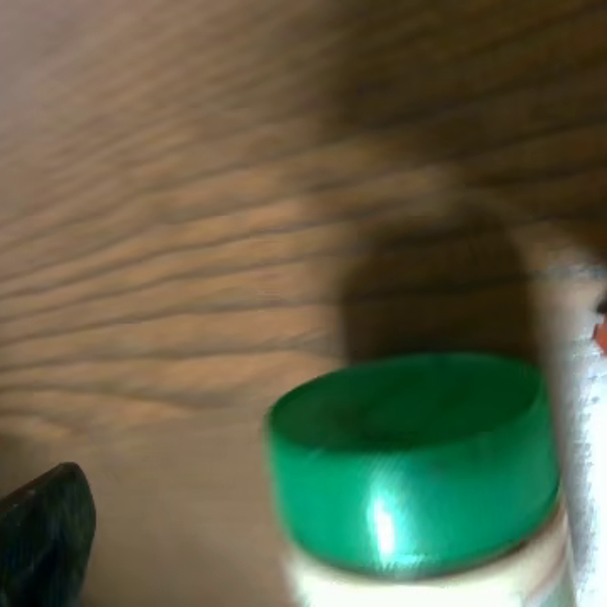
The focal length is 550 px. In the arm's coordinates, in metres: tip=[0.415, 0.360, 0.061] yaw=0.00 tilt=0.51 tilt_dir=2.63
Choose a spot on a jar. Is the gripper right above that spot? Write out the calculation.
Jar: at (415, 471)
Spot straight below the gripper: (363, 488)
Gap right in the image ≈ 0.009 m
Gap up in the image ≈ 0.004 m
Image right, in the arm's axes = (cos(yaw), sin(yaw)) = (cos(0.00), sin(0.00)) = (1.000, 0.000)
Image up, in the arm's axes = (-sin(yaw), cos(yaw)) = (0.000, 1.000)
Move = gap right · image right + gap up · image up = 0.009 · (1.000, 0.000) + 0.004 · (0.000, 1.000) = (0.009, 0.004) m
Target = tip + move = (0.415, 0.360) + (0.009, 0.004) = (0.424, 0.364) m
Distance to move = √(0.009² + 0.004²) = 0.010 m
Lined up (within 0.02 m)? 0.010 < 0.02, so yes
